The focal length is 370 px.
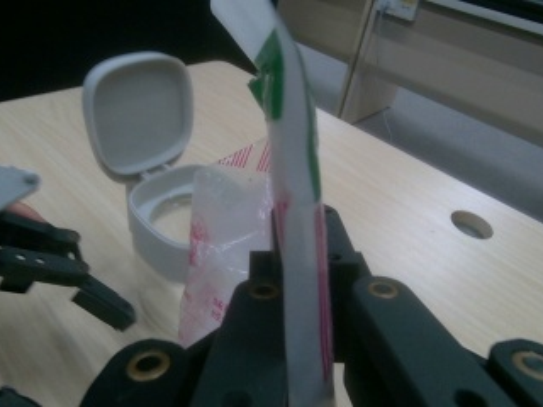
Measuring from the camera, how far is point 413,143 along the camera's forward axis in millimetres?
2042

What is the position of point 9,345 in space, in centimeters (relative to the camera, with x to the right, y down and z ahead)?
(-18.5, 10.0, 25.6)

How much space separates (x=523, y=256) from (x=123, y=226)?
43.4 centimetres

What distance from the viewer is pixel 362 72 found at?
1.788m

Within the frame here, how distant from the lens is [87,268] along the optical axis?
0.753ft

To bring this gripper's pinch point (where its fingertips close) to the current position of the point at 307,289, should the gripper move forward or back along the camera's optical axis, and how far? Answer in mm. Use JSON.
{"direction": "back", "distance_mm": 49}

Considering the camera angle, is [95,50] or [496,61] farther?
[496,61]

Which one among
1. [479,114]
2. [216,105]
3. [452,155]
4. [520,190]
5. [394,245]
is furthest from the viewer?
[452,155]

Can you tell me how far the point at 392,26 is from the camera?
1.593 meters

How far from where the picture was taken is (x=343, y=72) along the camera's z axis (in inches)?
91.60

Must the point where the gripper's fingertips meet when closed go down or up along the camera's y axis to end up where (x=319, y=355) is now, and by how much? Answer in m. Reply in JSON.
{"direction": "down", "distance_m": 0.019}

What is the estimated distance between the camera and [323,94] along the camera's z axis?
217.0 centimetres

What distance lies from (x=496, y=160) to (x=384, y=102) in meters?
0.692

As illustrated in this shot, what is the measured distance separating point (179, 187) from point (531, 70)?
158.6 cm

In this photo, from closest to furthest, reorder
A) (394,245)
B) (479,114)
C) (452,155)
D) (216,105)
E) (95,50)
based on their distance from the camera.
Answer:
(394,245)
(216,105)
(95,50)
(479,114)
(452,155)

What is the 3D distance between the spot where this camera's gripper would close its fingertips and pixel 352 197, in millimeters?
350

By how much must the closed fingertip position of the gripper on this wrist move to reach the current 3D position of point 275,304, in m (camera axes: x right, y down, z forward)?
(-0.006, 0.012, -0.043)

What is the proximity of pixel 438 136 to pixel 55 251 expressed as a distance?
227.0cm

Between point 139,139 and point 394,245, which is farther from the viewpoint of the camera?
point 394,245

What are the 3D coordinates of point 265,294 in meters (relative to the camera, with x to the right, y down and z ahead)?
(-0.001, 0.018, 0.074)

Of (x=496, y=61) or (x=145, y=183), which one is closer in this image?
(x=145, y=183)

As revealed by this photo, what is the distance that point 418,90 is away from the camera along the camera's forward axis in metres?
1.673

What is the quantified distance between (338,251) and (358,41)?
1793 millimetres

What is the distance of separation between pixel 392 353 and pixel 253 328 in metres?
0.023

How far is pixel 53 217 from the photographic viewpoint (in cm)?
35.2

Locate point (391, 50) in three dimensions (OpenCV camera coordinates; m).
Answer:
(0.534, -0.687, 1.652)

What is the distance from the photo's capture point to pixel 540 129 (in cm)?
144.9
